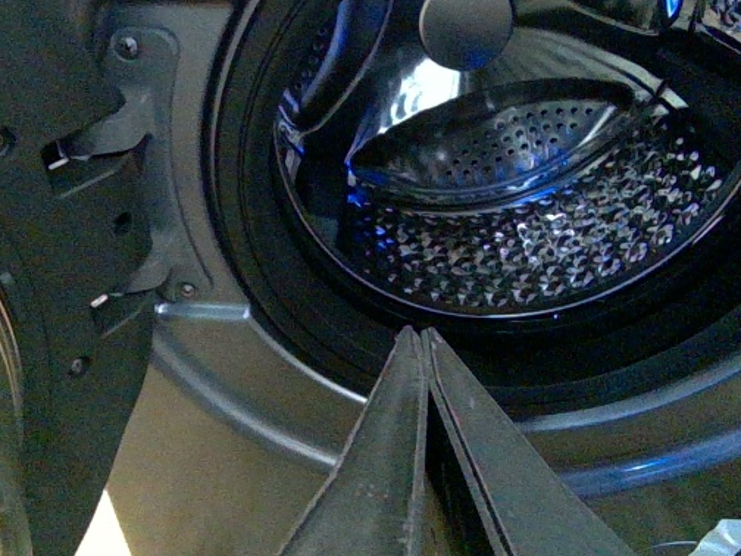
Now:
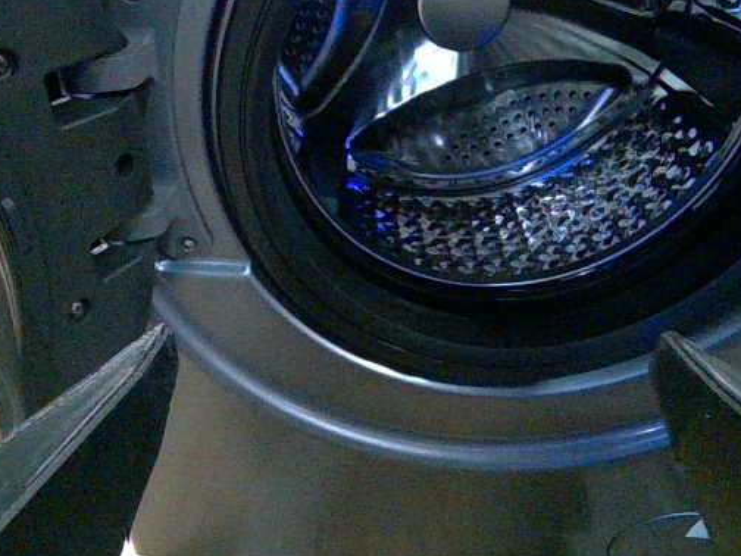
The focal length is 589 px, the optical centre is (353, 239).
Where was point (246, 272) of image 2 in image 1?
[245, 316]
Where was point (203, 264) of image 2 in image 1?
[202, 307]
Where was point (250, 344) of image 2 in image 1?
[249, 384]
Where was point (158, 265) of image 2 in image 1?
[157, 309]
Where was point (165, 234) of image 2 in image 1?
[164, 283]
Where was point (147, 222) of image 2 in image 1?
[146, 274]
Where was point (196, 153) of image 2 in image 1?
[194, 204]
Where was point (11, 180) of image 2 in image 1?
[9, 255]
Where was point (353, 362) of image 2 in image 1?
[353, 400]
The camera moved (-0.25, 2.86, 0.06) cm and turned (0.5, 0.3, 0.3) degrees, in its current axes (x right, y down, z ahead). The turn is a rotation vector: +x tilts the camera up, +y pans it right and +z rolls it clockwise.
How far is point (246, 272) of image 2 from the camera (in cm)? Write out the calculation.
Same point in image 1: (245, 316)
Lens distortion: small
With the camera's turn undone = (245, 316) rotated by (-0.5, -0.3, -0.3) degrees = (242, 322)
Disparity in y = 322 − 272 = 50 px
Pixels from centre = 322 − 239 = 83 px
Depth = (focal length × move down − pixels from centre × move ahead) / disparity = (589 × 2.86 − 83 × 0.06) / 50 = (1684.54 − 4.98) / 50 = 1679.56 / 50 = 33.6 cm
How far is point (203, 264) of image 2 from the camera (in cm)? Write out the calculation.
Same point in image 1: (202, 307)
Lens distortion: small
With the camera's turn undone = (202, 307) rotated by (-0.5, -0.3, -0.3) degrees = (199, 313)
Disparity in y = 313 − 264 = 49 px
Pixels from centre = 313 − 239 = 74 px
Depth = (focal length × move down − pixels from centre × move ahead) / disparity = (589 × 2.86 − 74 × 0.06) / 49 = (1684.54 − 4.44) / 49 = 1680.1 / 49 = 34.3 cm
